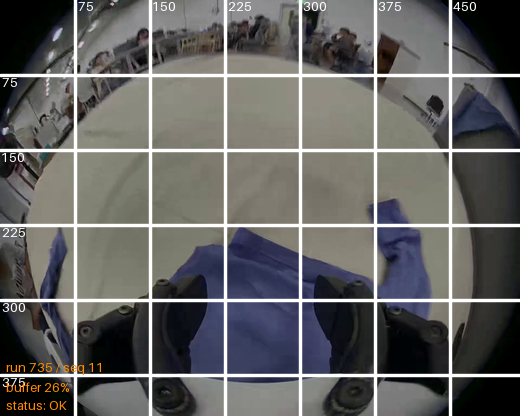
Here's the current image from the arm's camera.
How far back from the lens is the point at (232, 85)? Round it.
42 centimetres or so.
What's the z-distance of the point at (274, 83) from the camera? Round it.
42 centimetres, roughly.
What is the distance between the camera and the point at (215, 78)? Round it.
About 42 centimetres.
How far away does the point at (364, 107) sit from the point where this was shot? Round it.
That's 43 centimetres.
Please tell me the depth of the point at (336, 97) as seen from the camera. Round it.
Maybe 43 centimetres.
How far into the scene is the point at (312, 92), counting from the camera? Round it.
About 43 centimetres.
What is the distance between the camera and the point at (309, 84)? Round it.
Around 42 centimetres.
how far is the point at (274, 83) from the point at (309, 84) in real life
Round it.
Best guess: 13 centimetres.
